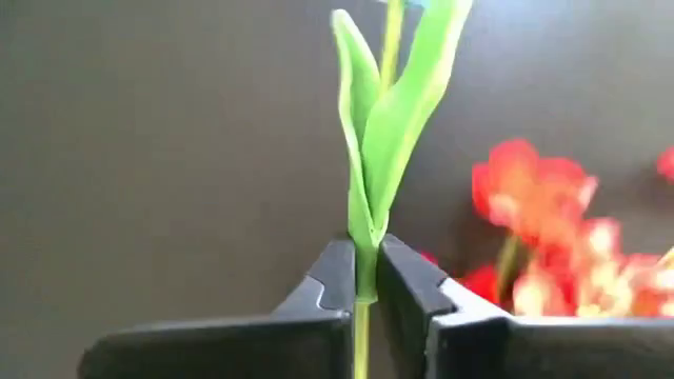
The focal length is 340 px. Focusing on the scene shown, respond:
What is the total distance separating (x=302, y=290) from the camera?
6.8 cm

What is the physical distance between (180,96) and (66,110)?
0.185 feet

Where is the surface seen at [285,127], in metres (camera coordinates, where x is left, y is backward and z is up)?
(0.023, -0.137, 0.025)

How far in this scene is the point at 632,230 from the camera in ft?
0.375

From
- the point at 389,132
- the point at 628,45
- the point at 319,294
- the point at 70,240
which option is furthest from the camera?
the point at 70,240

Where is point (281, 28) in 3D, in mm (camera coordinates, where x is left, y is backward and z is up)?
(26, -142, 67)

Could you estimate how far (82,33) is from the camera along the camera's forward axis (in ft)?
0.517

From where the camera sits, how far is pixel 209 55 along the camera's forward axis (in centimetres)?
14.6

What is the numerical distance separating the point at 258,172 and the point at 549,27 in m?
0.122

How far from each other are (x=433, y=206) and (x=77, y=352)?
0.154 m

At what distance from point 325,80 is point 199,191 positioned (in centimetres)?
6.8

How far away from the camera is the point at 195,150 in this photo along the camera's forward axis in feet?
0.464

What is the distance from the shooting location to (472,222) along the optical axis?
120 mm

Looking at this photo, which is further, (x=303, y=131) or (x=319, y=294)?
(x=303, y=131)

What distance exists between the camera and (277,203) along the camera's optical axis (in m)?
0.133

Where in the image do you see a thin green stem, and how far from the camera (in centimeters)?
(365,241), 9.7 centimeters

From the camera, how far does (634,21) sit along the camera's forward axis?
122 millimetres
